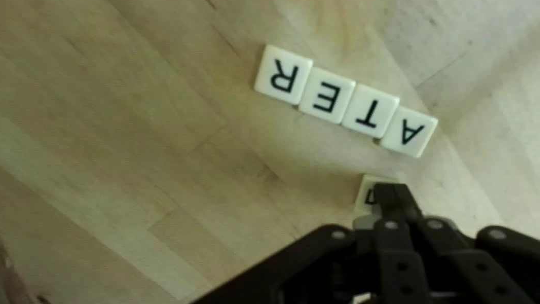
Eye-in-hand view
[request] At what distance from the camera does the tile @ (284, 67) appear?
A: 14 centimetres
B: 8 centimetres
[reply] A
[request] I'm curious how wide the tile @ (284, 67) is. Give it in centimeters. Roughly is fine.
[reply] 2 centimetres
